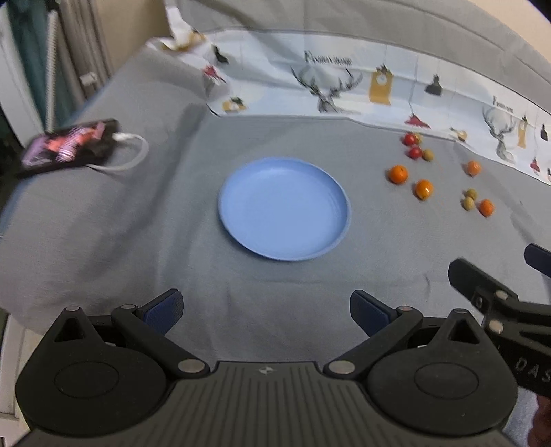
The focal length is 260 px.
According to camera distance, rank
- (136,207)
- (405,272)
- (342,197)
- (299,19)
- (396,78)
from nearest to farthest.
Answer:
(136,207) → (405,272) → (342,197) → (299,19) → (396,78)

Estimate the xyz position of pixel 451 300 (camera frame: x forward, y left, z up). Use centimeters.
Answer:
(30.9, -28.3, -10.9)

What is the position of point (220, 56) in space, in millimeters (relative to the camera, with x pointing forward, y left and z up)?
(508, 114, 418)

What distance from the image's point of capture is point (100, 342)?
61 millimetres

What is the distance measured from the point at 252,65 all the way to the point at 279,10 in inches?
6.43

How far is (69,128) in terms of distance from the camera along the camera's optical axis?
0.814ft

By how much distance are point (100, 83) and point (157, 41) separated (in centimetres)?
40.4

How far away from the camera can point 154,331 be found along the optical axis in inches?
2.99

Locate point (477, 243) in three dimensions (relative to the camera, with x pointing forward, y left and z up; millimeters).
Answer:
(367, -399, -26)

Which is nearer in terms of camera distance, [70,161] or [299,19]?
[70,161]

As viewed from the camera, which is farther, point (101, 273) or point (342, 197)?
point (342, 197)

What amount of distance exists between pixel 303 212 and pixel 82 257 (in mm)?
306

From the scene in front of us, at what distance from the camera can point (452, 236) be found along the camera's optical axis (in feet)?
1.233

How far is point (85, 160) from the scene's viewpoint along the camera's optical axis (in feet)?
0.748

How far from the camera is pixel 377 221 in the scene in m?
0.391

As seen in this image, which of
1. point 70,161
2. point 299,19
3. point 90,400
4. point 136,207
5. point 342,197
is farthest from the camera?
point 299,19

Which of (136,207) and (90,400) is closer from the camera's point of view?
(90,400)

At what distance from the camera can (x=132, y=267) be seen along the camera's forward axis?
281mm

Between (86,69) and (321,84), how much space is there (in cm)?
70.3

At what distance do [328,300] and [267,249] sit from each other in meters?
0.107

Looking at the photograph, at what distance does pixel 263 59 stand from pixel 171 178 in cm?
39.3

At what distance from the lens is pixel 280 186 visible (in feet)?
1.356

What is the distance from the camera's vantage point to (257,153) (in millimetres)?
463
